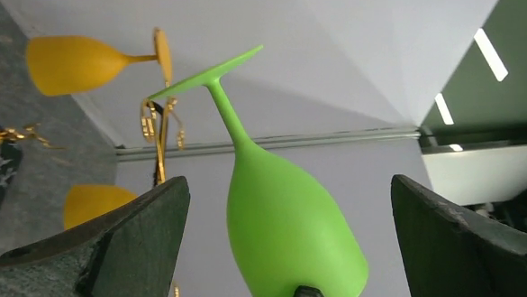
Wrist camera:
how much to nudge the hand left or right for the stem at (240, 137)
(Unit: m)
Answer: left: 0.030
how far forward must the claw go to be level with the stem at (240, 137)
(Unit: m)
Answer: 0.060
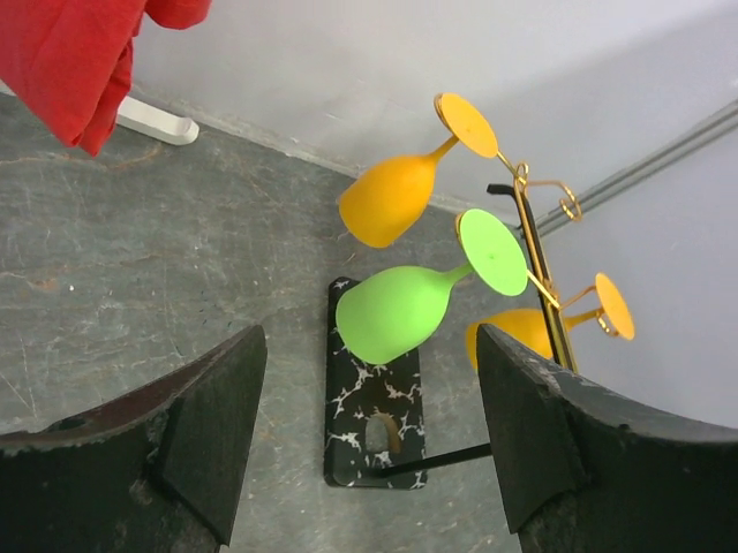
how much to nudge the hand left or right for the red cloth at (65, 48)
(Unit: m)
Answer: left: 0.170
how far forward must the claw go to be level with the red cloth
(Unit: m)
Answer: 0.178
